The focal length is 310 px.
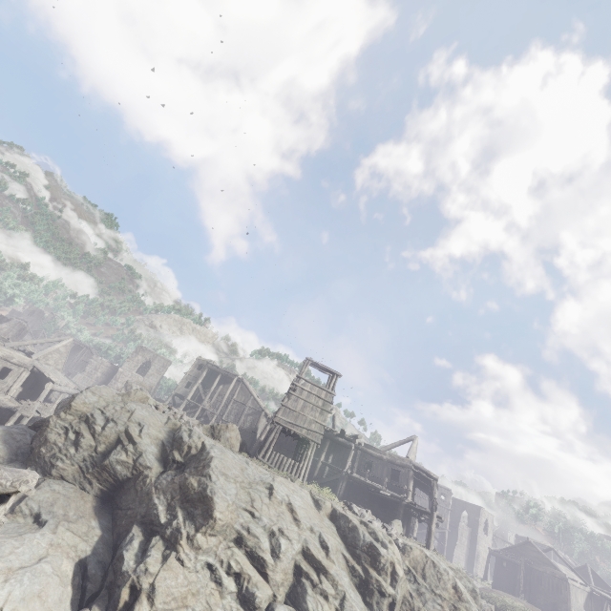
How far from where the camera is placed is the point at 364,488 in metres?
26.4

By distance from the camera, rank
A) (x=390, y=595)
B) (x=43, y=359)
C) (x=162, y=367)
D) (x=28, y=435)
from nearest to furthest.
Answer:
(x=390, y=595), (x=28, y=435), (x=43, y=359), (x=162, y=367)

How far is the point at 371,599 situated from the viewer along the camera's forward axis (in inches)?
518

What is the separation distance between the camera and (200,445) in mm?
14125

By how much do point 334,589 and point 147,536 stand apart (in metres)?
7.54

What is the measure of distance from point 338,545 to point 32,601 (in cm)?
1102

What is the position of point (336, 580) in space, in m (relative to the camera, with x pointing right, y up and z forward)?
(1.25, -11.07, 12.28)

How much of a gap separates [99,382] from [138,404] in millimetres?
41649

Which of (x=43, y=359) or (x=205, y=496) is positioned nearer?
(x=205, y=496)

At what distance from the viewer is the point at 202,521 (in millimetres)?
11039

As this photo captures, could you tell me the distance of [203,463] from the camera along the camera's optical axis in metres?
13.0

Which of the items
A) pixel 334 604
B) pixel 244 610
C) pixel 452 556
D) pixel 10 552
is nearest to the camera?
pixel 10 552

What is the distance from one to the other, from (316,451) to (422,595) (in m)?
15.4

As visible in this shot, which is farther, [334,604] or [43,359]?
[43,359]

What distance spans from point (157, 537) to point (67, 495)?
14.9 ft

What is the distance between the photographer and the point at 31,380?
2622 centimetres

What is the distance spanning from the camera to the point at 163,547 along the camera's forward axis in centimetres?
1052

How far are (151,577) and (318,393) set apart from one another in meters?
15.4

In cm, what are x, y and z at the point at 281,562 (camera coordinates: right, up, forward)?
(-93, -984, 1169)

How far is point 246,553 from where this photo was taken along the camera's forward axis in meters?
11.4

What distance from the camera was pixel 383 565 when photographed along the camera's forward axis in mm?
13852

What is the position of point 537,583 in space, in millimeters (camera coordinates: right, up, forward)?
(32102, -38430, 42188)

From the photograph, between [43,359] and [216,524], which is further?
[43,359]
